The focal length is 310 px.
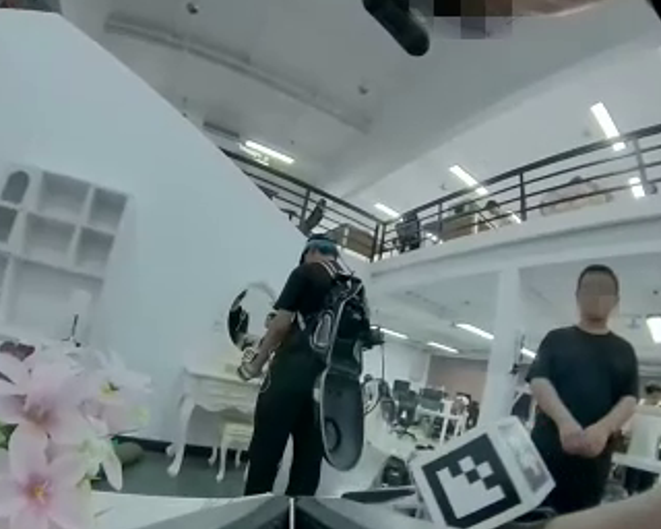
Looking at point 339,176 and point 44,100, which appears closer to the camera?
point 44,100

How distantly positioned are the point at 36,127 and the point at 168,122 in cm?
110.6

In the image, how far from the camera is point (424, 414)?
648.4 cm

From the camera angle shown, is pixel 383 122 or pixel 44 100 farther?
pixel 383 122

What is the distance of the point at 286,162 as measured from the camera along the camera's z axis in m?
7.695

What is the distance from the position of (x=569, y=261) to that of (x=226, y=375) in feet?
10.649

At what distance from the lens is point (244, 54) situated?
545.8cm

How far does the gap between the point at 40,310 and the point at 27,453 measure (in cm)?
238.0

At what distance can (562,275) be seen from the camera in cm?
312.4

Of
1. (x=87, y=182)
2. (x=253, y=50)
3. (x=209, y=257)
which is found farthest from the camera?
(x=253, y=50)

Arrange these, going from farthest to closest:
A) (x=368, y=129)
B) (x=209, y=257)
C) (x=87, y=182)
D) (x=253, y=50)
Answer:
1. (x=368, y=129)
2. (x=253, y=50)
3. (x=209, y=257)
4. (x=87, y=182)

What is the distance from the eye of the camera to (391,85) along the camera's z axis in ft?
18.576

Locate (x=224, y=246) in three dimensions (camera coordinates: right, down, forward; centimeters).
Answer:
(-89.0, -17.0, 257.8)

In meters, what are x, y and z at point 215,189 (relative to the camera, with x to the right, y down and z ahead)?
(-0.969, -0.682, 2.632)

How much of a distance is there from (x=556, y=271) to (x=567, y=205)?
0.753 metres

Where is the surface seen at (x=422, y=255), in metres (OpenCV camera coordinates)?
(1.247, -0.148, 4.287)

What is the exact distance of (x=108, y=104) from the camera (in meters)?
2.233

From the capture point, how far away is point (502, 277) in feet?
10.595

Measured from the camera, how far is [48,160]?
190.1cm

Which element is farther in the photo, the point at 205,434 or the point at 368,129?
the point at 368,129

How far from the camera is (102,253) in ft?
6.414

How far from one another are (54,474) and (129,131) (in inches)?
115.46

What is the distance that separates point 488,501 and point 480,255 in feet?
12.505
